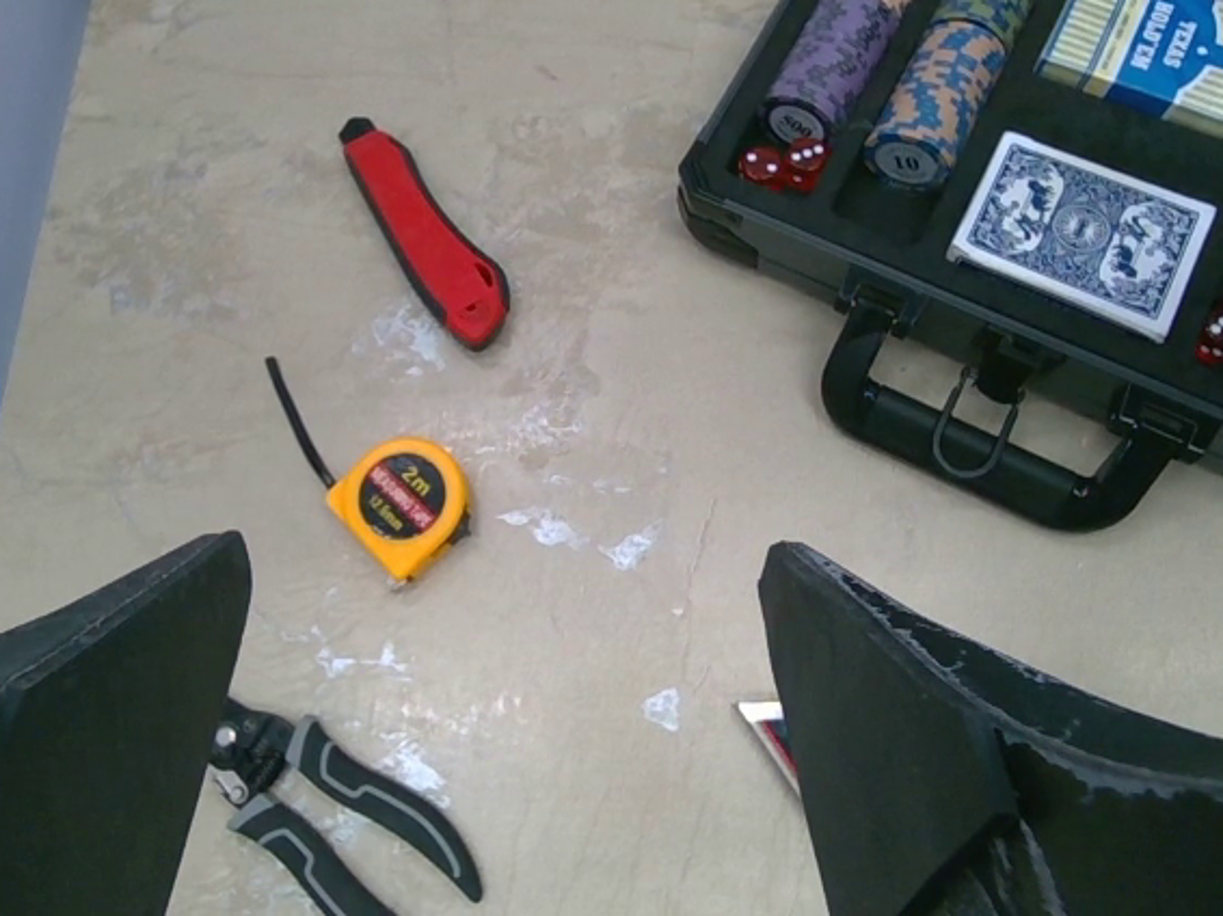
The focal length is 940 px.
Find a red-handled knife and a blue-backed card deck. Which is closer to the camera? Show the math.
Red-handled knife: pixel (459, 279), depth: about 45.4 cm
Blue-backed card deck: pixel (1074, 230), depth: about 38.9 cm
Depths: 38.9 < 45.4
Closer to the camera: blue-backed card deck
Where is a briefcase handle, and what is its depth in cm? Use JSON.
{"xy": [973, 461], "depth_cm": 40.1}
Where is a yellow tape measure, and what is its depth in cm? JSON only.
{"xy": [400, 493], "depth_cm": 42.2}
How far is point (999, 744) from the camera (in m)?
0.073
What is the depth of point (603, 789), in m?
0.391
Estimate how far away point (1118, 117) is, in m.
0.412
